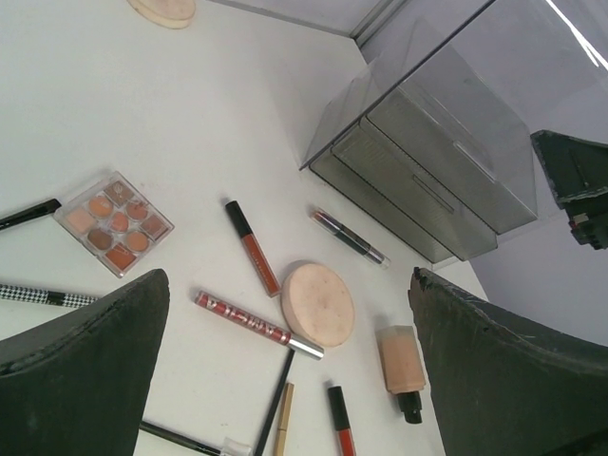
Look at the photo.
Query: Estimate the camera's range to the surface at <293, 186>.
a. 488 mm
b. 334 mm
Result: a. 488 mm
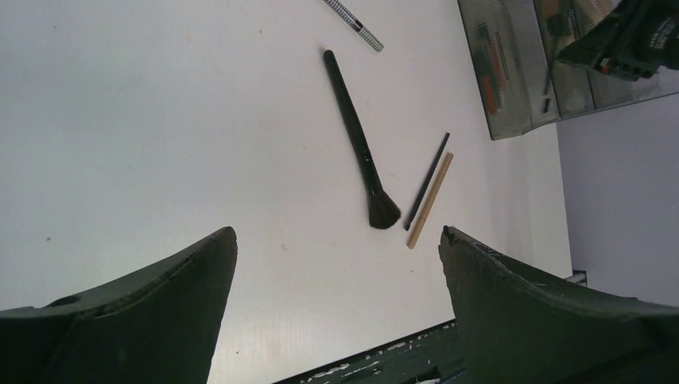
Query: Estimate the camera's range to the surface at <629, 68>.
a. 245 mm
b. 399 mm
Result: b. 399 mm
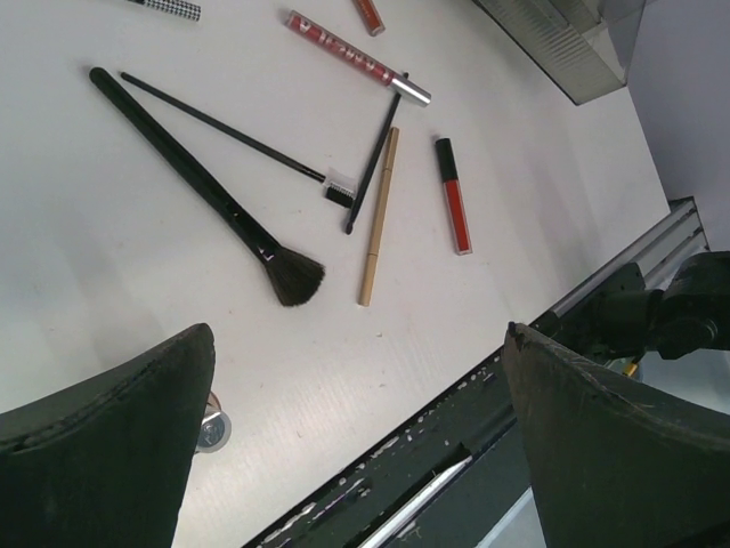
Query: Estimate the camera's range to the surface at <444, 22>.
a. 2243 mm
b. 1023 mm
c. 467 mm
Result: c. 467 mm
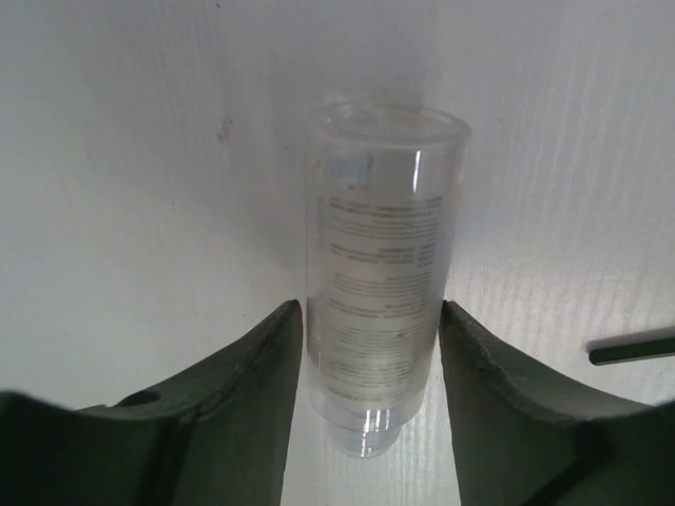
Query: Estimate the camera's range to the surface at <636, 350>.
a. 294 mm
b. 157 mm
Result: b. 157 mm
